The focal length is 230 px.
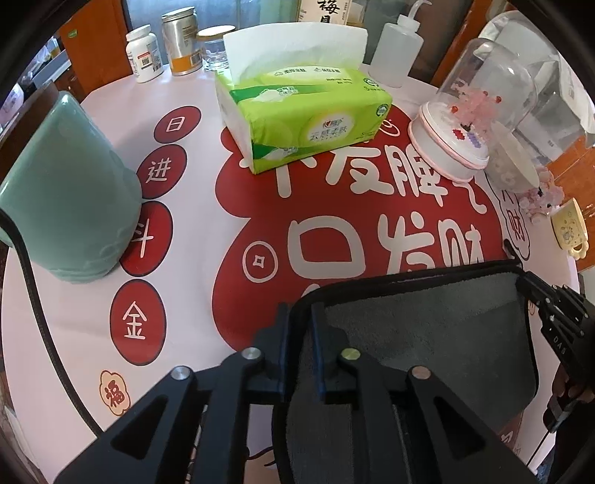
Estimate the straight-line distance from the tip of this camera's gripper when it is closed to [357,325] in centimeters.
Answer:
4.5

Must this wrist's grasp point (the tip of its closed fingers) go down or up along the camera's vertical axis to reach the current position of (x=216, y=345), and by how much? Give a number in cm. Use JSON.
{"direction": "down", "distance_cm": 2.8}

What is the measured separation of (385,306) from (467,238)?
0.13 m

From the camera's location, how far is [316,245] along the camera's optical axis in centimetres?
16.8

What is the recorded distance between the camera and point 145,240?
0.509ft

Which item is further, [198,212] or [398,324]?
[198,212]

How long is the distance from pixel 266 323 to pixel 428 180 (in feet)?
0.69

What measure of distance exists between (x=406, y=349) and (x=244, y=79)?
0.747ft

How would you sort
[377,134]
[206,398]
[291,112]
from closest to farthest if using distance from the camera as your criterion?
1. [206,398]
2. [291,112]
3. [377,134]

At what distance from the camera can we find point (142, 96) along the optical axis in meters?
0.22

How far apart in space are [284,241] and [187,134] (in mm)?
154

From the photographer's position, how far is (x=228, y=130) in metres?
0.20

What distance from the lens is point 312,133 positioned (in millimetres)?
161

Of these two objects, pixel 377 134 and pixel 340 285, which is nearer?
pixel 340 285

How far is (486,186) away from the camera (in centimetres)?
22.4

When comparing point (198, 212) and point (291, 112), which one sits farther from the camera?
point (198, 212)

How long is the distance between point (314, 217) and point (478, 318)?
17.7 centimetres

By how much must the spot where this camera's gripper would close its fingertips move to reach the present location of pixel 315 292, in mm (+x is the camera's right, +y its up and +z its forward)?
(13, 8, 19)

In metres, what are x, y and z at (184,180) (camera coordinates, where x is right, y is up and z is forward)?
(-0.097, 0.062, 0.175)

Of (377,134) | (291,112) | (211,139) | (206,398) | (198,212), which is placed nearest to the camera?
(206,398)

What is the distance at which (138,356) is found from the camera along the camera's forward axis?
0.13 meters

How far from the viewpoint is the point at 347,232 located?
0.574 ft

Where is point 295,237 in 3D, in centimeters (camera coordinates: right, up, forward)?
(0.0, 1.1, 16.9)

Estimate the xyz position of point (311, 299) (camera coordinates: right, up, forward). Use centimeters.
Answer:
(1.0, -3.0, 14.5)

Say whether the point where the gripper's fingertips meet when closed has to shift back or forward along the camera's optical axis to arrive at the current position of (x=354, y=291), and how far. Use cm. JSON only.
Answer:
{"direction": "forward", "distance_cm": 1.9}

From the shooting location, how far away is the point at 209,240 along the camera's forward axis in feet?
0.53

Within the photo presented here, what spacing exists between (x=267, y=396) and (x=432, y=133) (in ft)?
0.85
